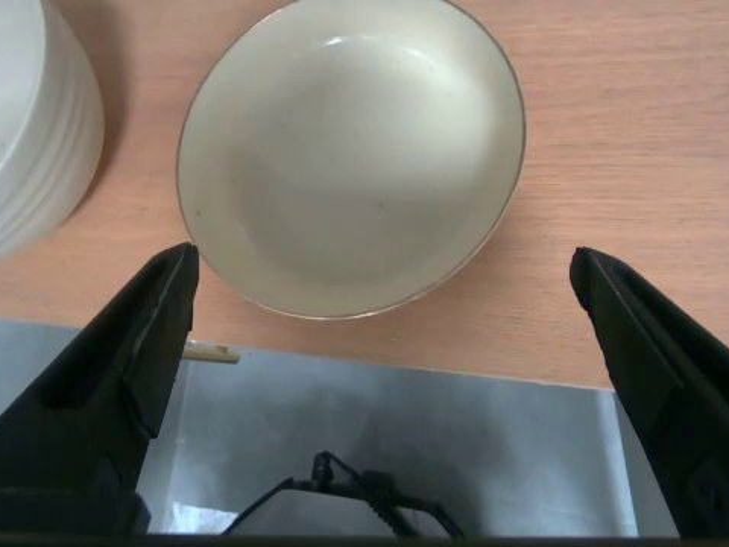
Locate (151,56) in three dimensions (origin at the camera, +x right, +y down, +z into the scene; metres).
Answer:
(-0.142, -0.144, 0.323)

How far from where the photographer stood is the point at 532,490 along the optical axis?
3.017ft

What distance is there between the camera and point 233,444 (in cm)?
104.3

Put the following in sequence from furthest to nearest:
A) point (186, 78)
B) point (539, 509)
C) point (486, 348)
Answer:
point (539, 509) > point (186, 78) > point (486, 348)

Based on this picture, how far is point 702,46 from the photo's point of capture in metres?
0.249

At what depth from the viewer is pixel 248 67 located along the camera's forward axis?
26.0 cm

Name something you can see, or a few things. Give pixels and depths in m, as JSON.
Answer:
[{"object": "shallow bowl", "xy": [354, 152], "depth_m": 0.265}]

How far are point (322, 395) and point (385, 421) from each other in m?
0.138

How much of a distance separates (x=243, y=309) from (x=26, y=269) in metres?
0.148

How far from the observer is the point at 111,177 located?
0.299 m

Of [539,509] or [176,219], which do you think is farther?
[539,509]

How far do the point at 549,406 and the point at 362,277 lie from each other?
2.673 ft

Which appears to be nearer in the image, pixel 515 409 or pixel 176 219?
pixel 176 219

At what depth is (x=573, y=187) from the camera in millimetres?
240

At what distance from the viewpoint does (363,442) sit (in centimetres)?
99.2

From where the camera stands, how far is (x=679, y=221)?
226 millimetres

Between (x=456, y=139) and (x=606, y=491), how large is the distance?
0.883m

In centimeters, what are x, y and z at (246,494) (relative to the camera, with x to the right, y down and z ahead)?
(-24.5, 45.9, 101.5)
